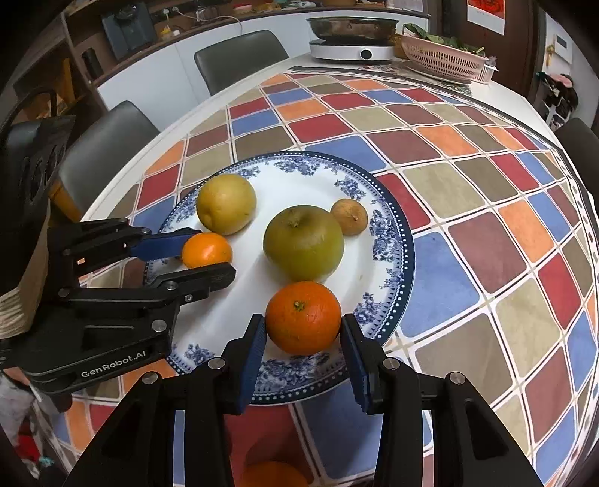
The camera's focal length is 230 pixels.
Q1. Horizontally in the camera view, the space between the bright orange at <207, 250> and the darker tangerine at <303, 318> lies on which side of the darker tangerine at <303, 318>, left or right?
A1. left

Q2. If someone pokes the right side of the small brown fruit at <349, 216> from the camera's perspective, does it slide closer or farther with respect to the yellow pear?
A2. closer

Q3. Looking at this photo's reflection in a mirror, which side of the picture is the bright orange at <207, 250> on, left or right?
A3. right

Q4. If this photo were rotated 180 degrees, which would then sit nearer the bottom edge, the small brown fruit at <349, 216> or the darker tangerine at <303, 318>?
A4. the small brown fruit

